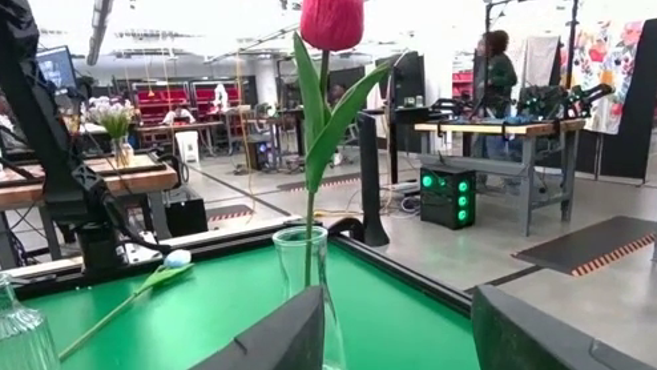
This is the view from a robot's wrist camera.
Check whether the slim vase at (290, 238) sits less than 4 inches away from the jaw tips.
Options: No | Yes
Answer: No
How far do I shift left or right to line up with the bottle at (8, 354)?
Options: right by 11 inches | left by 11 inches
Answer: left by 11 inches
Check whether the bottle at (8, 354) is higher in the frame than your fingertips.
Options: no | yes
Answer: no
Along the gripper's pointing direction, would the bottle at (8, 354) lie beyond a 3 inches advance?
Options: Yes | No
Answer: Yes
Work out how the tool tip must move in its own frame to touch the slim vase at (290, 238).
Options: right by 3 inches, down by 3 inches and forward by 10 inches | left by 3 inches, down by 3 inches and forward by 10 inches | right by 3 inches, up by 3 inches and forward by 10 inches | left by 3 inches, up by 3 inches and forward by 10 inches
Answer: left by 3 inches, down by 3 inches and forward by 10 inches
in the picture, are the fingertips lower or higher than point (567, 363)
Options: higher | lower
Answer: higher
